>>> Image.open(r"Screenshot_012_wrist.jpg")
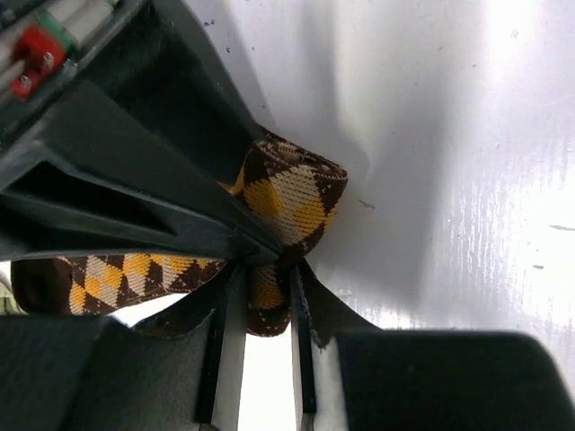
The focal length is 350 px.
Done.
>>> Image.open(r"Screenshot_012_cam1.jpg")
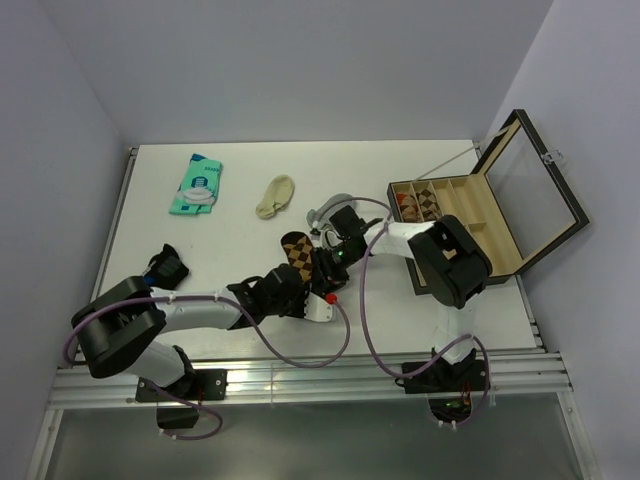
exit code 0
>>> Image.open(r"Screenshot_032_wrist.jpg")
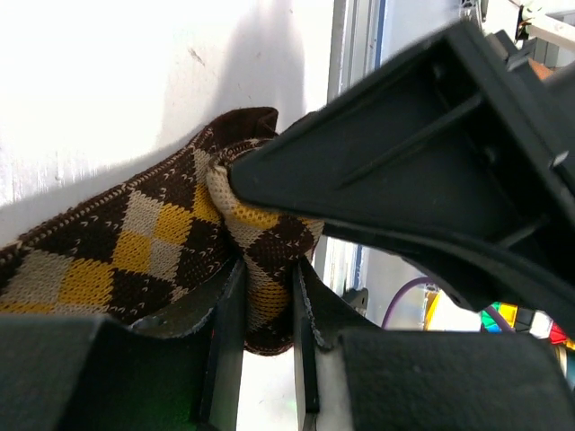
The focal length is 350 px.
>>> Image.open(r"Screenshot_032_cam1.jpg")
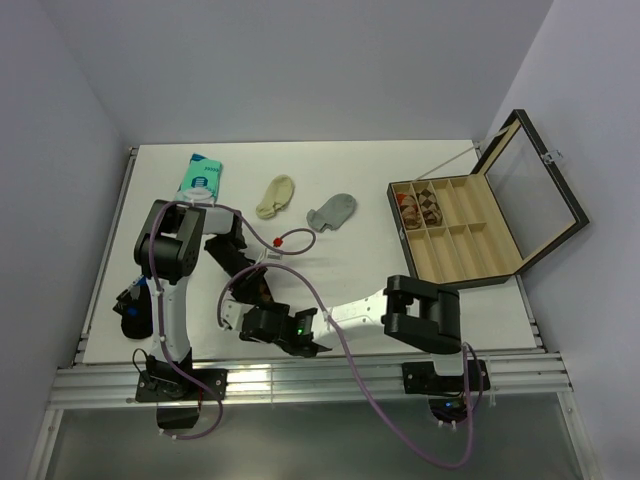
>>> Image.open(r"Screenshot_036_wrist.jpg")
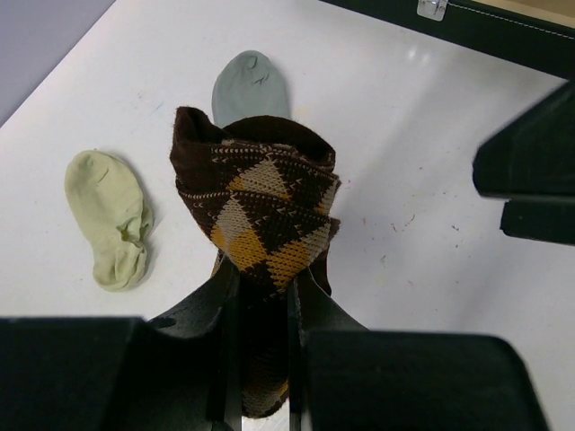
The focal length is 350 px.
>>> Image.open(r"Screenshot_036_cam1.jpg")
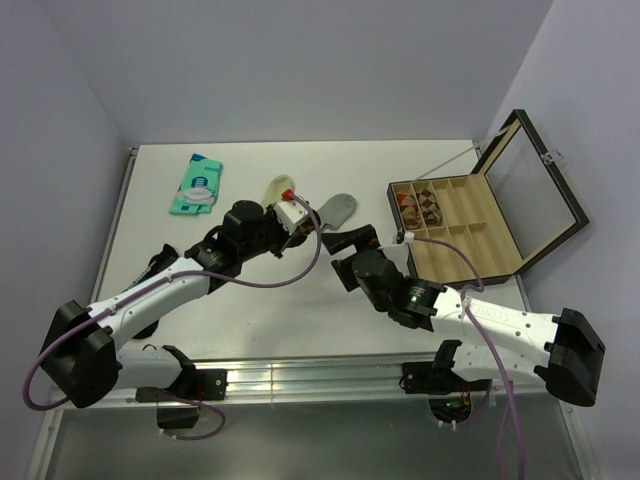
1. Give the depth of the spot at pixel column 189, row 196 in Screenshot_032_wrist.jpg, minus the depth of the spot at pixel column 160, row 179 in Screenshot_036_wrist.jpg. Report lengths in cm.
-25.9
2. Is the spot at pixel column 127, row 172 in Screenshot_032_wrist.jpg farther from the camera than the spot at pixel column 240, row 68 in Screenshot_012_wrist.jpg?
No
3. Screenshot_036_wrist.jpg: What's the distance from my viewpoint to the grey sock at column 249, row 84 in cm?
37.9
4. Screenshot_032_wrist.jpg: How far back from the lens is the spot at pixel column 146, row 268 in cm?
11.3
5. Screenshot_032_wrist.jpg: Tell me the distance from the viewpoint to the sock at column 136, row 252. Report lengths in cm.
10.9
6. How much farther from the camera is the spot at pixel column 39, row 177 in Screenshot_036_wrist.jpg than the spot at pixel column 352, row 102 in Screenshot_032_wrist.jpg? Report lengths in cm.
30.7
